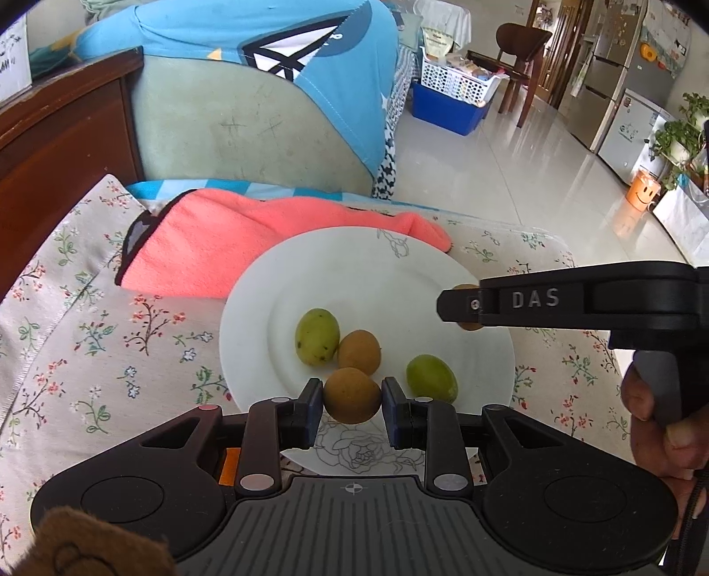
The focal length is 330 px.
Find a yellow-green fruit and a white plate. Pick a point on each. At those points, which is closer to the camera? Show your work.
Yellow-green fruit: at (318, 328), depth ≈ 19.8 cm
White plate: at (380, 281), depth ≈ 26.4 cm
Depths: 19.8 < 26.4
Answer: yellow-green fruit
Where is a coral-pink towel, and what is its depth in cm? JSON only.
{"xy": [195, 248], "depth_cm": 23.9}
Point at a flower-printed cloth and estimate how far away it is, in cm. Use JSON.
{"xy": [99, 363], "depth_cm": 18.6}
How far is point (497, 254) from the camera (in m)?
0.331
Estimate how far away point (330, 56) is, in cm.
25.4
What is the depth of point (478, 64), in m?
1.663
